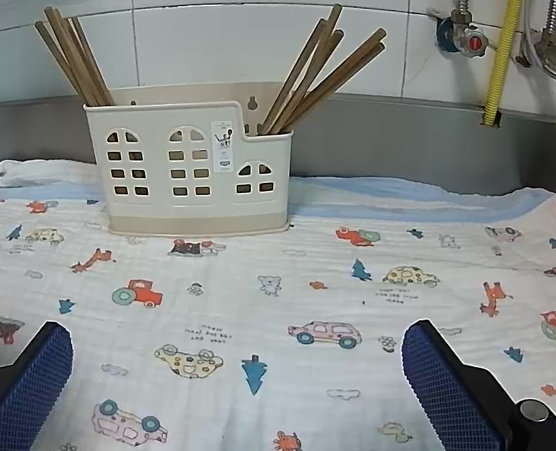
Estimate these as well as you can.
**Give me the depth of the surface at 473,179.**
About 51.8 centimetres.

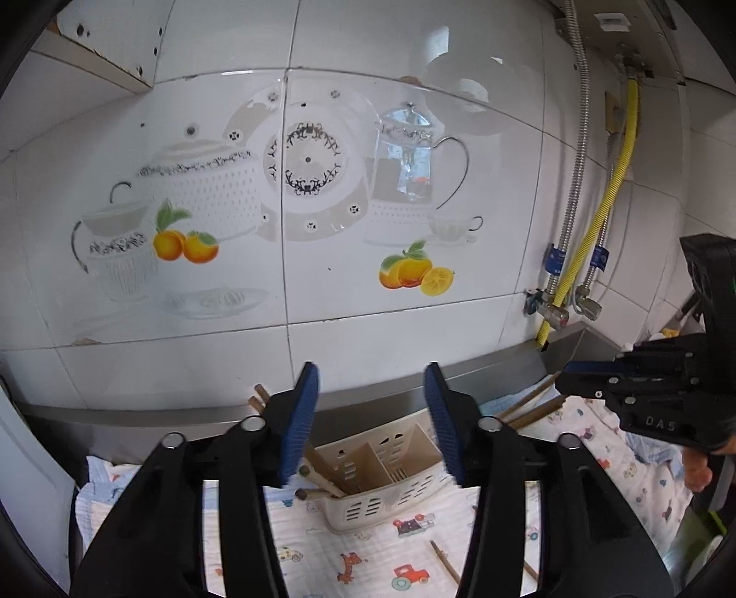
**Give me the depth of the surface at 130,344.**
About 22.4 centimetres.

